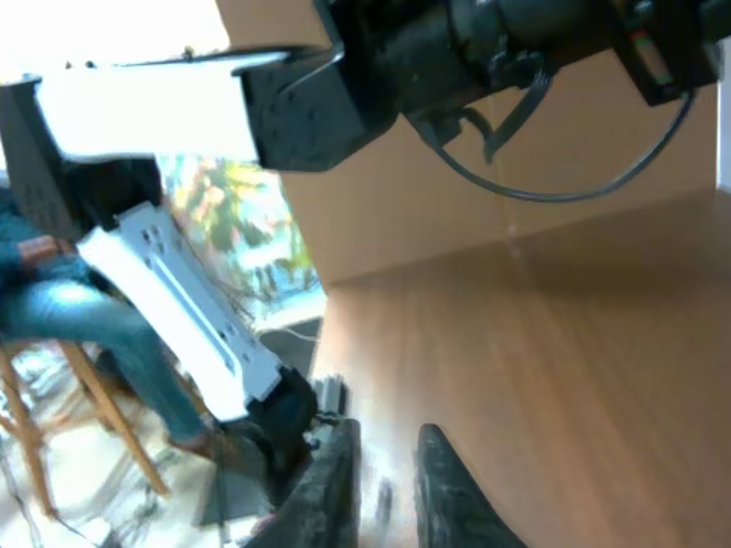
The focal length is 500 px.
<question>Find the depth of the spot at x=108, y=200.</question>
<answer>15.8 inches.</answer>
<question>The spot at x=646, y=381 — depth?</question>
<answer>22.0 inches.</answer>
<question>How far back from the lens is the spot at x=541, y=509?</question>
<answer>18.1 inches.</answer>
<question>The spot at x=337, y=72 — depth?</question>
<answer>8.9 inches.</answer>
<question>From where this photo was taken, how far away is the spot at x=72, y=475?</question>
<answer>83.8 inches.</answer>
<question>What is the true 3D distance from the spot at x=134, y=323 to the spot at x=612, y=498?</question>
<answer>56.2 inches.</answer>
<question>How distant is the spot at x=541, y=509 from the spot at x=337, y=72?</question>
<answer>17.1 inches.</answer>
